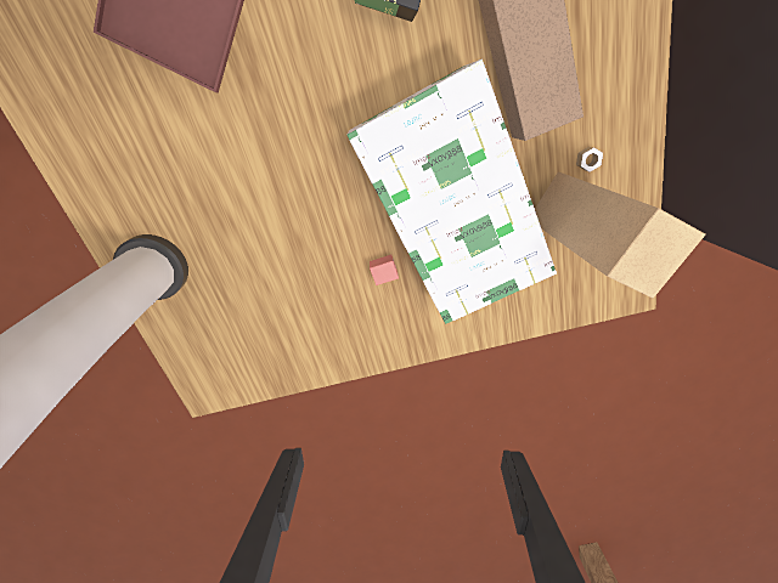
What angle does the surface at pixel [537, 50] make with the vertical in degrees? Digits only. 90
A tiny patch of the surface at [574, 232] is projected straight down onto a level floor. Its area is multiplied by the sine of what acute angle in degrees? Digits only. 0
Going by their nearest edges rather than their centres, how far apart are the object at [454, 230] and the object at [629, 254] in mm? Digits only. 9
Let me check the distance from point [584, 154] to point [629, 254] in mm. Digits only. 201
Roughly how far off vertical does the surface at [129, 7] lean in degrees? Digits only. 90
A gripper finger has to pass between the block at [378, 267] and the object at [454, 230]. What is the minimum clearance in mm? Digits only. 28
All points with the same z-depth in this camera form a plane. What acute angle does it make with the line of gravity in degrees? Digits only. 64
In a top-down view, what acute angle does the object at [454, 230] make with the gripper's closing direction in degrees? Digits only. 64
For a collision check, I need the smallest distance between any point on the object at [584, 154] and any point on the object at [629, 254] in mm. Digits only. 16
